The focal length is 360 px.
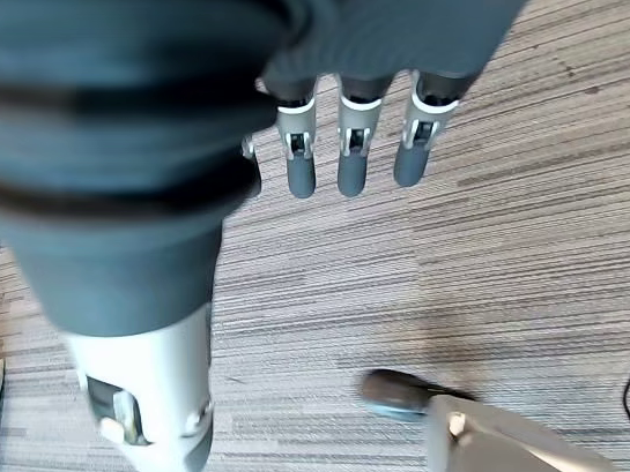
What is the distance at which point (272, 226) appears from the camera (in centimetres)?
75.9

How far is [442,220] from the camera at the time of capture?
64.8 centimetres

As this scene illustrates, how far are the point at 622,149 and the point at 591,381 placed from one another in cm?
34.6

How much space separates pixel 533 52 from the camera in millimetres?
683

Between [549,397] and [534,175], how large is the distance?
33.6 centimetres

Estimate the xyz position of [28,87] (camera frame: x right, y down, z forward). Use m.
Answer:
(-0.032, -0.017, 0.039)

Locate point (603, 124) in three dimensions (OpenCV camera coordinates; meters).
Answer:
(0.440, -0.169, 0.615)

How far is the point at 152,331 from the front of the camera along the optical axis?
5.8 centimetres

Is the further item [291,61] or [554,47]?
[554,47]

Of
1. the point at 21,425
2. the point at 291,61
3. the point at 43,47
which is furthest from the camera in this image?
the point at 21,425

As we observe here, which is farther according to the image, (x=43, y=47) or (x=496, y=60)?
(x=496, y=60)

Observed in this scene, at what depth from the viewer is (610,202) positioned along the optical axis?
581 mm

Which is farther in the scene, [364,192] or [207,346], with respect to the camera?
[364,192]

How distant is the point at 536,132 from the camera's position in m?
0.642

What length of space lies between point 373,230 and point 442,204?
0.395 ft

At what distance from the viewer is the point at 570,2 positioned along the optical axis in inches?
27.15

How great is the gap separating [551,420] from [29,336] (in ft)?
3.858

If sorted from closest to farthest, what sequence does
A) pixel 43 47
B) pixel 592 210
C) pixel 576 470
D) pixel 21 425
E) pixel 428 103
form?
pixel 43 47
pixel 428 103
pixel 576 470
pixel 592 210
pixel 21 425

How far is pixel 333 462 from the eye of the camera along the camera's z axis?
0.591 metres

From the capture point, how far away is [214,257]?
0.063m

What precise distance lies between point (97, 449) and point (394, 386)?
0.669 metres

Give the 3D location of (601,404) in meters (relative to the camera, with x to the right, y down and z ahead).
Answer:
(0.387, 0.230, 0.511)

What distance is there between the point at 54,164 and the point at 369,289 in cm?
63.4
